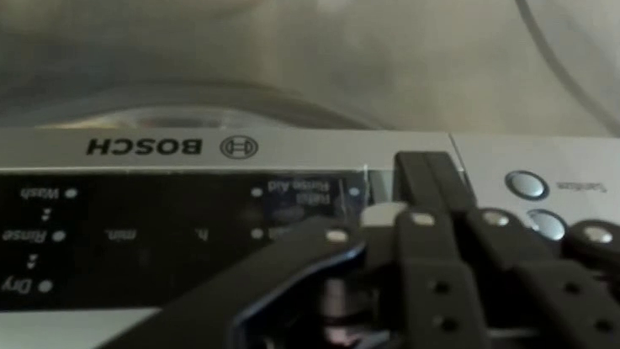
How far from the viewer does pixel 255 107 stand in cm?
24.6

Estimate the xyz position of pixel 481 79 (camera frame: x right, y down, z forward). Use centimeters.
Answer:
(7.8, -4.3, 27.8)

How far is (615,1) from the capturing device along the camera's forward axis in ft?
1.215

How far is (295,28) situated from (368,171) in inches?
5.71

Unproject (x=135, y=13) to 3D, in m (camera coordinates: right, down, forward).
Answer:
(-0.089, -0.083, 0.312)

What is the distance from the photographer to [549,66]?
294 millimetres

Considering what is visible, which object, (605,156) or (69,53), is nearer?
(605,156)

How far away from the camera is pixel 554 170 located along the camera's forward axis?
0.196 metres

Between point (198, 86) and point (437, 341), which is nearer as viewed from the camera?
point (437, 341)

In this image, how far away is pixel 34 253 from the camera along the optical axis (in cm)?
16.0

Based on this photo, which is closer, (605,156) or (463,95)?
(605,156)

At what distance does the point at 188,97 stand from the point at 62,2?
122 millimetres

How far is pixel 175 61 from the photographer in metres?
0.273

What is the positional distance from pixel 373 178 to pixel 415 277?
0.086m

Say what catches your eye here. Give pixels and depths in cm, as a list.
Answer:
- Sanitize button (526,184): 18.9 cm
- dark display (135,250): 16.3 cm

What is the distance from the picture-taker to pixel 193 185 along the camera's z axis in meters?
0.179

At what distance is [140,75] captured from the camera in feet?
0.855
